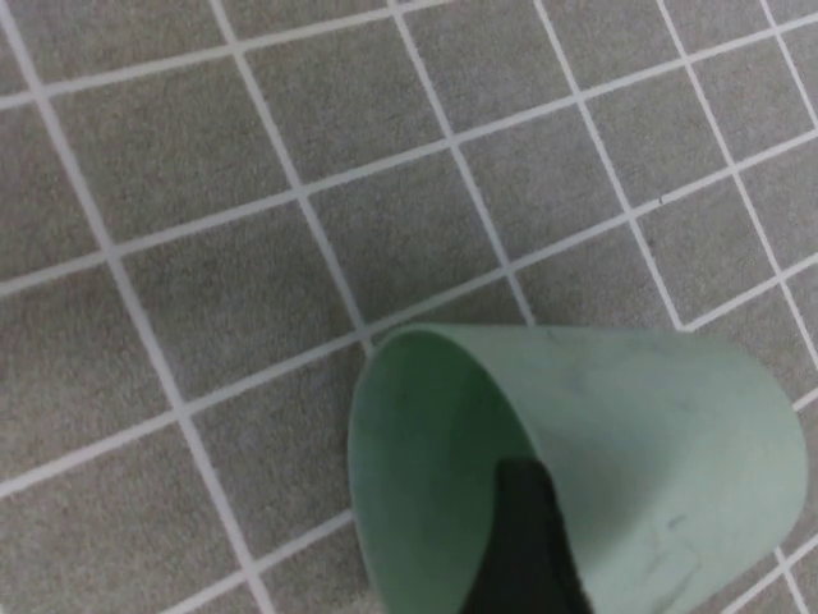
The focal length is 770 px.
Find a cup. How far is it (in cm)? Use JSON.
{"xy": [639, 422], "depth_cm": 14.9}
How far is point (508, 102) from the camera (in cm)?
27.7
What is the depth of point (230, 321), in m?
0.22
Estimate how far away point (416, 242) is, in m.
0.25
